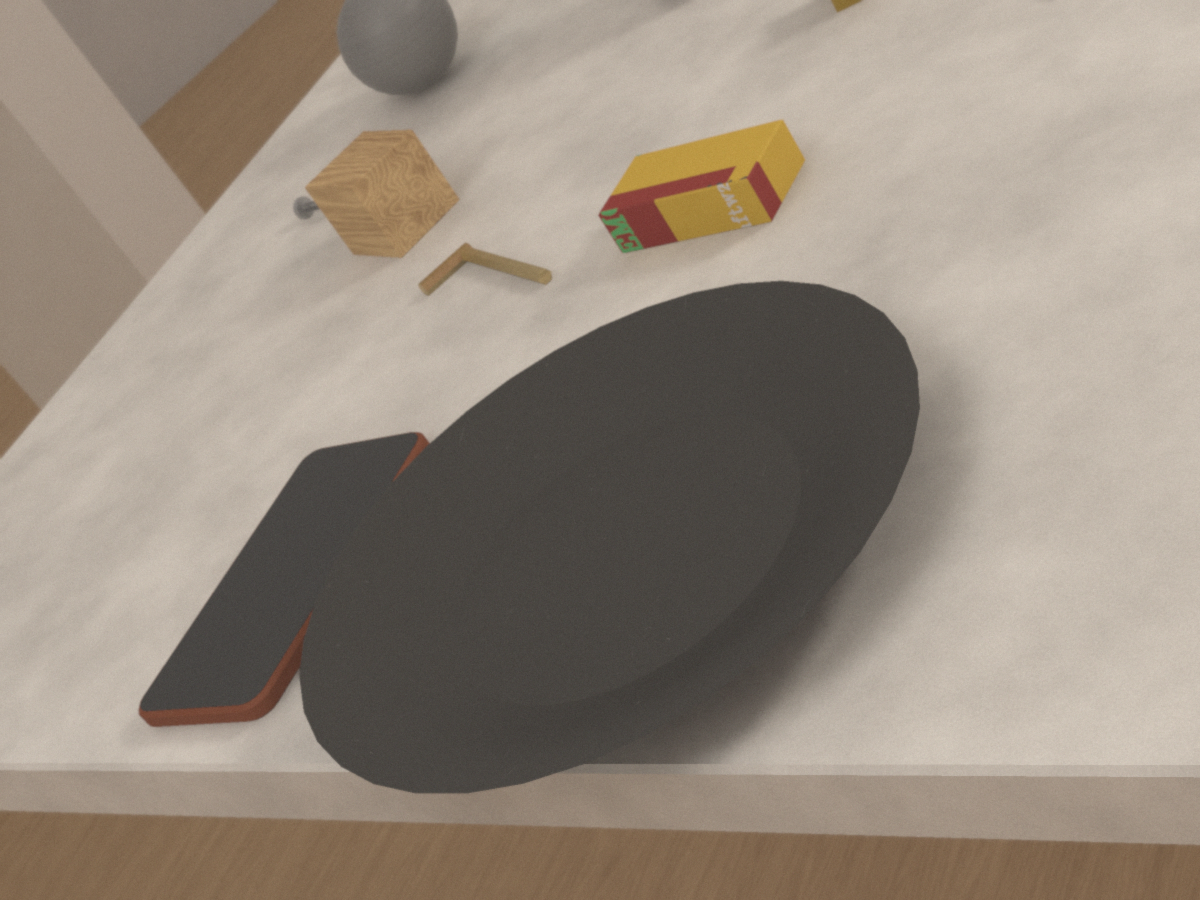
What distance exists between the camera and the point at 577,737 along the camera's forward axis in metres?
0.542

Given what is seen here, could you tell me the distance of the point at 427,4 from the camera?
3.387ft

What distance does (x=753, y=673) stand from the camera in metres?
0.548

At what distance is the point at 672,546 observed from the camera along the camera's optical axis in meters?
0.608

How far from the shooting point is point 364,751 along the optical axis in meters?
0.582

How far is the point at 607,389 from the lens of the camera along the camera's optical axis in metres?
0.687

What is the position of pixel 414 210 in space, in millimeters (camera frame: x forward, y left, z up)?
(908, 88, 114)

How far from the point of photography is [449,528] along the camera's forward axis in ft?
2.217

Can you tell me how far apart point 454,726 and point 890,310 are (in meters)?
0.207

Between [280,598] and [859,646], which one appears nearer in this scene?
[859,646]

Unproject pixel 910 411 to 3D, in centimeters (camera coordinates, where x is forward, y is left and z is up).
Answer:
(56.4, -9.2, 1.1)

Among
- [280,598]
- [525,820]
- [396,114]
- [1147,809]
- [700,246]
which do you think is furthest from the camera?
[396,114]

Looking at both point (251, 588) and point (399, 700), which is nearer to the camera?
point (399, 700)

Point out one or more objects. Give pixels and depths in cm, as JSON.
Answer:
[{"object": "bolt", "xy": [304, 207], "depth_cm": 100.6}, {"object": "plate", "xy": [609, 537], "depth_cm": 63.0}]

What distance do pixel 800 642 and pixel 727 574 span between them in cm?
4.3

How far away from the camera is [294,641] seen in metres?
0.677

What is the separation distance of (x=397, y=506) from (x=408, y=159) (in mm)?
268

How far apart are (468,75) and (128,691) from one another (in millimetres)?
452
